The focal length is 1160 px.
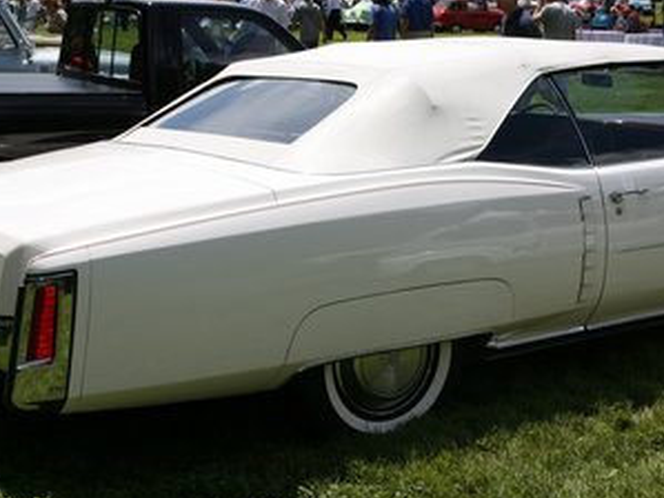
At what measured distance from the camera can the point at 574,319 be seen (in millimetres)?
4469

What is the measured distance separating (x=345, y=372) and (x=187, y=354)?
71cm

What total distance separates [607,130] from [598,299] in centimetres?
78

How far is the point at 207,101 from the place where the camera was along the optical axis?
16.3ft

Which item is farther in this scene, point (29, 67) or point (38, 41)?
point (38, 41)

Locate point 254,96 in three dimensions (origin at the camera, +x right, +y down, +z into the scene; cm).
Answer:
(-32, -62, 477)

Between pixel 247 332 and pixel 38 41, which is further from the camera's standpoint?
pixel 38 41

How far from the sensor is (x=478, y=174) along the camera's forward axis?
4.20 metres

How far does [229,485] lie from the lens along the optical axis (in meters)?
3.81

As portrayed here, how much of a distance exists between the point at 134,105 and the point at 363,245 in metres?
3.55

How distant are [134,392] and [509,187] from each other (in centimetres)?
154

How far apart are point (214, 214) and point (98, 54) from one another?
13.7 ft

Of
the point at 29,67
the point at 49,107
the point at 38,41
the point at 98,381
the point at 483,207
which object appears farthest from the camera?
the point at 38,41

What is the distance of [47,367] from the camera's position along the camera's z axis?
339 centimetres

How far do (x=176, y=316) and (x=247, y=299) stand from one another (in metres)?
0.23

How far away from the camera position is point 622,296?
4.52 metres

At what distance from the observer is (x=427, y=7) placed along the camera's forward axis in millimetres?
14670

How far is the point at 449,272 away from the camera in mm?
3999

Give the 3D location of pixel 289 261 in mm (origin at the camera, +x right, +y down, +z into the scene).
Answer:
(-131, 38, 3670)

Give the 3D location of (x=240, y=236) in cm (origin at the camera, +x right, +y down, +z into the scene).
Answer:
(-28, -4, 362)

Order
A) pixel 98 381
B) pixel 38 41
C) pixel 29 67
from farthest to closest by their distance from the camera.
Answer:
pixel 38 41 → pixel 29 67 → pixel 98 381

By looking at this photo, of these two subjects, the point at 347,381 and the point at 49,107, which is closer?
the point at 347,381

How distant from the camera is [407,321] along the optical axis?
12.9ft
